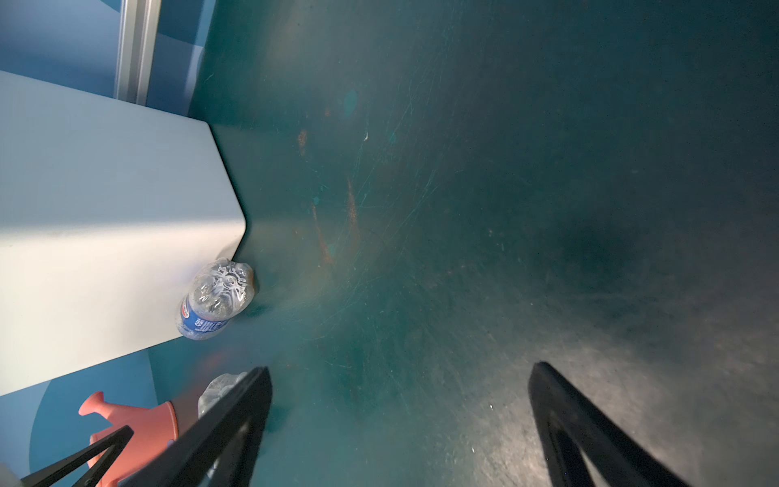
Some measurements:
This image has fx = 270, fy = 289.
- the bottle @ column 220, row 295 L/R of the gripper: Left
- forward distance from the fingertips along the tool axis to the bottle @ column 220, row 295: 0.167 metres
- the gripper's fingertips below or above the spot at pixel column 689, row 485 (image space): Above
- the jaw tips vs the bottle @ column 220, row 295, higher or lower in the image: Lower
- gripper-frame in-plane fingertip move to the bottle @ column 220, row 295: Left 0.177 metres, down 0.103 metres
